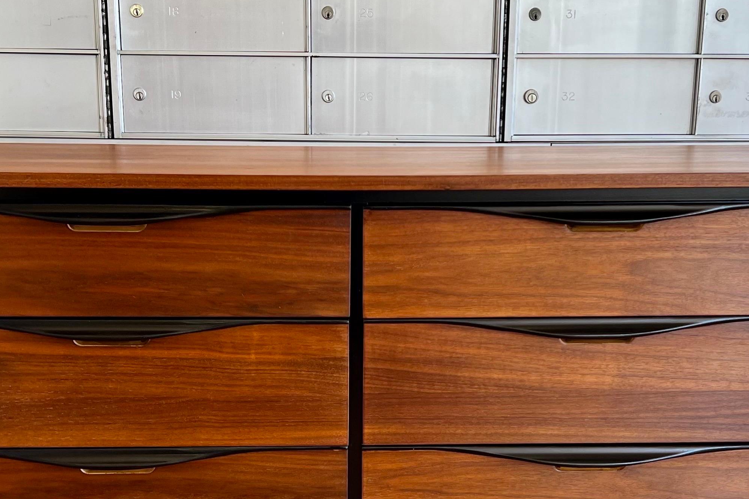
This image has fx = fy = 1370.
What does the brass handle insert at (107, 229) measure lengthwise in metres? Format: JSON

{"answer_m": 0.10}

